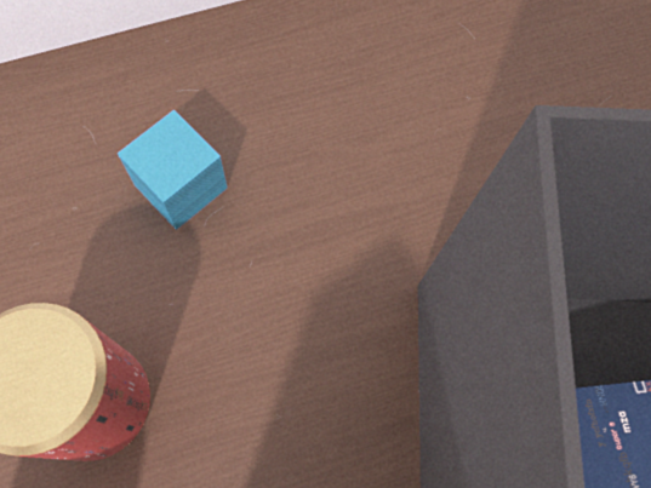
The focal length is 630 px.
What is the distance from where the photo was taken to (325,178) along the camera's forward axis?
0.459 m

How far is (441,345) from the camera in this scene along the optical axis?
0.352 m

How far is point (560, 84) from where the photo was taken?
0.496 metres

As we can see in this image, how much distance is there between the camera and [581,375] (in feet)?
1.363

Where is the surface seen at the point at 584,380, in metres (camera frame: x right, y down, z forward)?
(0.164, 0.087, 0.415)

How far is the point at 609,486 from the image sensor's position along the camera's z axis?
319 mm

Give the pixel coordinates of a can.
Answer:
(50, 386)

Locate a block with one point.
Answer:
[175,168]

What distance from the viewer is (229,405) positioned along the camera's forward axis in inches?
15.73

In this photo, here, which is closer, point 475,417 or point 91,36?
point 475,417

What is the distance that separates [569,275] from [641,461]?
4.38 inches

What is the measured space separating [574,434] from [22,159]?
0.414 meters

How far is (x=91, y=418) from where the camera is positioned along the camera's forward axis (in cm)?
29.3

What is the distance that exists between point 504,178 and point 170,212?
0.233 metres

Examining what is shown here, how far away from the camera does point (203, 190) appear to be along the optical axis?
42.6cm

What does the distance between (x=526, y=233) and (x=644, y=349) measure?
9.72 inches

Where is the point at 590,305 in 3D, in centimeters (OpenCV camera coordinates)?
(17.5, 4.1, 43.2)
